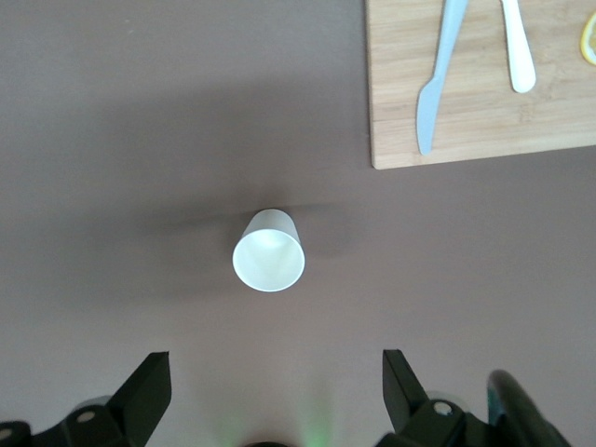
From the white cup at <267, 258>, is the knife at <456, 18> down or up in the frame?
up

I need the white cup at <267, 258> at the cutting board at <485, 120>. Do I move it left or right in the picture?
right

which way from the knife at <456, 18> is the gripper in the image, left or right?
left

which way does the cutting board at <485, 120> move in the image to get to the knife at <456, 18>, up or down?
up

